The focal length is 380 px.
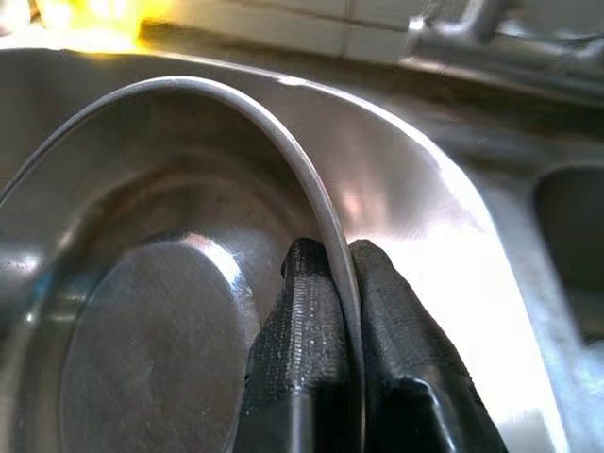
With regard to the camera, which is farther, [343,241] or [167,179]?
[167,179]

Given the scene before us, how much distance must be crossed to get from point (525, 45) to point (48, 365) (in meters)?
0.309

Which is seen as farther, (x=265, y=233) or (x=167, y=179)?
(x=167, y=179)

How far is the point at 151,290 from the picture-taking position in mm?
149

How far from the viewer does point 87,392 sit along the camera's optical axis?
153 millimetres

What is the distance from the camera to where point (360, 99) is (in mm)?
325

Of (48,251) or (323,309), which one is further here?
(48,251)

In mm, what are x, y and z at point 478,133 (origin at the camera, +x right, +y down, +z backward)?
(141, -72, -308)

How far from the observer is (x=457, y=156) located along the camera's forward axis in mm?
282

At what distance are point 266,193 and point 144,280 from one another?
0.066 m

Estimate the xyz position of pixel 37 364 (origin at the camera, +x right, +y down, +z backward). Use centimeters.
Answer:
(-11.5, 6.1, -16.4)

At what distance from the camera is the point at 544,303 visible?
19.7cm

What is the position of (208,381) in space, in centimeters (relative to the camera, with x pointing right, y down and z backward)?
(-3.1, 5.0, -12.2)

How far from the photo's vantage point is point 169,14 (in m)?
0.370

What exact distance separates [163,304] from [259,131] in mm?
76

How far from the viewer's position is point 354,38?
0.356m

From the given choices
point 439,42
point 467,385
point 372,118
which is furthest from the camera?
point 372,118

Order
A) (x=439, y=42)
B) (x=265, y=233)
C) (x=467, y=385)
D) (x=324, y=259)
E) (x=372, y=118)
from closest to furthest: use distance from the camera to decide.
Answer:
(x=467, y=385) → (x=324, y=259) → (x=265, y=233) → (x=439, y=42) → (x=372, y=118)

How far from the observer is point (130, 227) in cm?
16.5

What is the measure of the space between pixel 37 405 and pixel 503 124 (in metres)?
0.359

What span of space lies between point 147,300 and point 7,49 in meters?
0.304

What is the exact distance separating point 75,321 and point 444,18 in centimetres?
26.1

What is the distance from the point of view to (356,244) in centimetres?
8.8
